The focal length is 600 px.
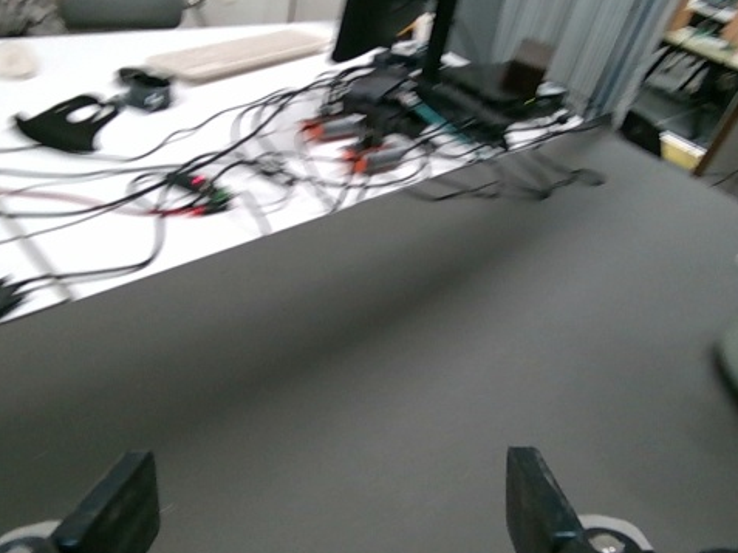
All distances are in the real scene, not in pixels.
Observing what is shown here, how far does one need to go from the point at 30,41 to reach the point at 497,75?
3.088ft

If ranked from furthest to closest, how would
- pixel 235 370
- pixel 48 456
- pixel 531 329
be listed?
pixel 531 329 > pixel 235 370 > pixel 48 456

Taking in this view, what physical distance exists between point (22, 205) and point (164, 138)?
0.814 feet

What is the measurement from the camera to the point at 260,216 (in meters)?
0.793

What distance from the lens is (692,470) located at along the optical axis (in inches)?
23.87

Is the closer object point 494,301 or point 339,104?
point 494,301

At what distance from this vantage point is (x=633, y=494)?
567mm

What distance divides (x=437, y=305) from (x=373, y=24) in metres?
0.507

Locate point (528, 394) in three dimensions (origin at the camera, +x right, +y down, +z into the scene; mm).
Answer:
(169, 125, 640)

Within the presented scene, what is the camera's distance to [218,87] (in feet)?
3.555

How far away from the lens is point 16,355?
535 mm

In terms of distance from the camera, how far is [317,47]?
4.415ft

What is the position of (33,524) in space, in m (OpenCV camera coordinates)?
(-0.239, 0.176, 0.430)

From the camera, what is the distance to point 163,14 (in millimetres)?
1959

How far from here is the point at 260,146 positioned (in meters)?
0.941

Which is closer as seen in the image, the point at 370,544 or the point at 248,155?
the point at 370,544

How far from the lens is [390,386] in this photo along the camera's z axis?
60.7cm

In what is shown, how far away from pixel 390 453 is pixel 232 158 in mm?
529

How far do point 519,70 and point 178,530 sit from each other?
1.108 metres

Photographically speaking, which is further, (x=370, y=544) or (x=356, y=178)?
(x=356, y=178)

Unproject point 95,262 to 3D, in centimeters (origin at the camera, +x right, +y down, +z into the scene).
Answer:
(-30.0, -1.5, 65.5)

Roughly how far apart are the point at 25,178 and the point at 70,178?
0.051 m

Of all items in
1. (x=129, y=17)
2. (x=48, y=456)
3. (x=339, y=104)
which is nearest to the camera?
(x=48, y=456)
